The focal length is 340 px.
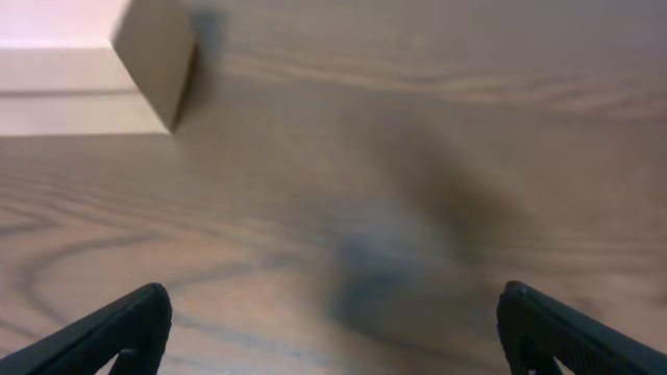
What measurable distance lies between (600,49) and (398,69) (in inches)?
8.93

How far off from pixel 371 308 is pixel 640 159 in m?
0.28

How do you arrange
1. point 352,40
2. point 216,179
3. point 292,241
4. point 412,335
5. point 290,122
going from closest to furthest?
point 412,335 < point 292,241 < point 216,179 < point 290,122 < point 352,40

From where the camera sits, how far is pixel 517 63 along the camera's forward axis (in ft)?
1.17

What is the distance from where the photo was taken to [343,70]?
0.35 m

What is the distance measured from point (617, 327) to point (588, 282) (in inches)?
1.24

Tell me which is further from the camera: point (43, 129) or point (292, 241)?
point (43, 129)

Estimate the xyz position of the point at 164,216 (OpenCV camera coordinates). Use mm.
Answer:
(-135, 24, 272)

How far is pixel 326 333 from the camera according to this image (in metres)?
0.23

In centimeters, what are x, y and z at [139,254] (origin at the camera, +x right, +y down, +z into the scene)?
(-14.6, 5.2, 25.7)

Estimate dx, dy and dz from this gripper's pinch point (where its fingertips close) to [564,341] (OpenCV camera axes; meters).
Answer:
(0.049, -0.003, -0.025)

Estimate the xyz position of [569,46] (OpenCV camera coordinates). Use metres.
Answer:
(0.263, -0.154, 0.368)

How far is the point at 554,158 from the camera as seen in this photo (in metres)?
0.30

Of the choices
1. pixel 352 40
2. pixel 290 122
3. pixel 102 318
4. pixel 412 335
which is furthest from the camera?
pixel 352 40

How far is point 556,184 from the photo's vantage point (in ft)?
0.93

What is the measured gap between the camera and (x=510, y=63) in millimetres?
355

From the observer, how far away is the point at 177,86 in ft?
1.07

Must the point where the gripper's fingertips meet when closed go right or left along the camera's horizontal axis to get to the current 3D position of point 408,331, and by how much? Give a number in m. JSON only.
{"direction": "right", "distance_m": 0.053}

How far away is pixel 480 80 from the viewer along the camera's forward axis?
1.125 ft

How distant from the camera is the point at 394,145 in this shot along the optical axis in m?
0.30

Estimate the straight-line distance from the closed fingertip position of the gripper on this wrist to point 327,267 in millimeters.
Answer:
159

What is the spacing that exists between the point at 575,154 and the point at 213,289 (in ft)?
1.07

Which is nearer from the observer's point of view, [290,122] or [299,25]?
[290,122]

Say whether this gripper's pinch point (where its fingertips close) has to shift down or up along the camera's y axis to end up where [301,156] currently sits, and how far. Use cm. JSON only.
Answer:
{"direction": "up", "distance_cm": 6.1}

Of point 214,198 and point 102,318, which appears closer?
point 102,318

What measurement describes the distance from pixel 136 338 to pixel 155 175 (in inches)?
9.41
